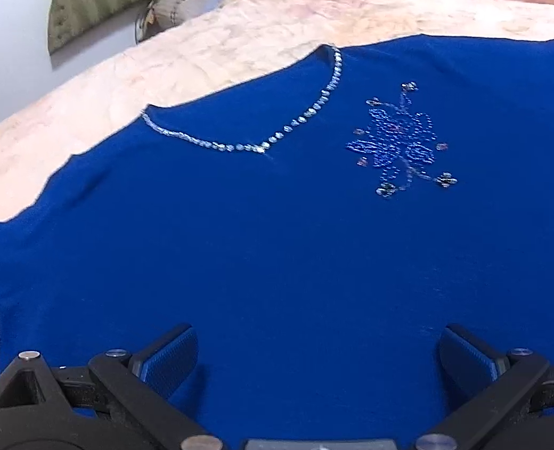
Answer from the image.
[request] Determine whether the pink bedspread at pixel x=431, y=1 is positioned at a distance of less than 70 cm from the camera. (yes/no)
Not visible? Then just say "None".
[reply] yes
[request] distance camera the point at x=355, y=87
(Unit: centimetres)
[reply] 30.1 cm
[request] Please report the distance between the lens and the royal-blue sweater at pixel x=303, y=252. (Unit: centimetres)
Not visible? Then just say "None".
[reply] 20.7 cm
